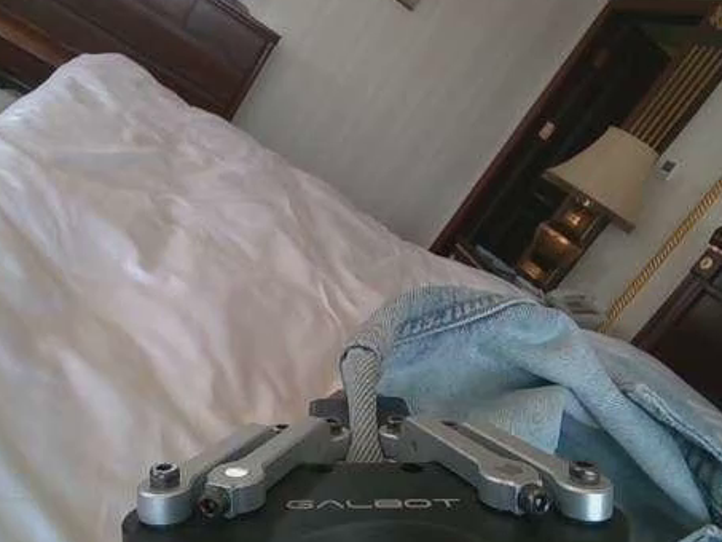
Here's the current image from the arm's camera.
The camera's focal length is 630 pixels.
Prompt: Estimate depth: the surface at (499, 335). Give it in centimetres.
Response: 25.5 centimetres

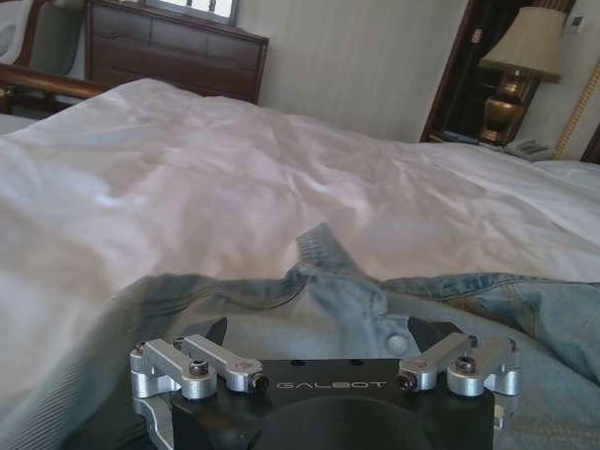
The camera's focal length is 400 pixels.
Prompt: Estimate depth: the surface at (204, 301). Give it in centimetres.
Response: 31.4 centimetres

